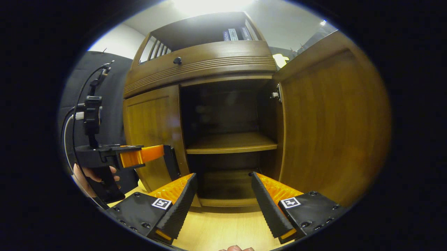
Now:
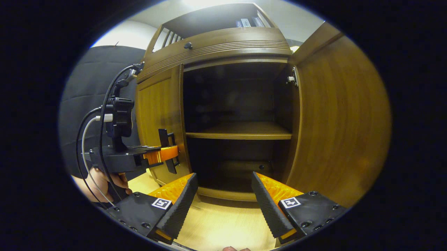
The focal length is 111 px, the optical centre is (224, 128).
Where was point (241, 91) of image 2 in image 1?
[226, 104]
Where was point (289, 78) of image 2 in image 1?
[273, 94]
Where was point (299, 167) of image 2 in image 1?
[286, 173]
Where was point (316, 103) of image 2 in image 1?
[299, 118]
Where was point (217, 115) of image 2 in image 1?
[203, 128]
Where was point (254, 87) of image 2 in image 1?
[238, 99]
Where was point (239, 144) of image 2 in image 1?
[227, 154]
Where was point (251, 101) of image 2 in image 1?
[235, 113]
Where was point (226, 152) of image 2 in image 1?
[214, 162]
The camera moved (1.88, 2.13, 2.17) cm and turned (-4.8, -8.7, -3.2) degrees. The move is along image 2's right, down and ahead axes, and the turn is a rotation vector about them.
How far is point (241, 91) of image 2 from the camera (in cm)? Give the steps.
Match in image 1: (226, 104)
Lens distortion: too large to triangulate
Estimated depth ≈ 56.9 cm
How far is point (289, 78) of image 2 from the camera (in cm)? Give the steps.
Match in image 1: (273, 94)
Lens distortion: too large to triangulate
Estimated depth ≈ 20.8 cm
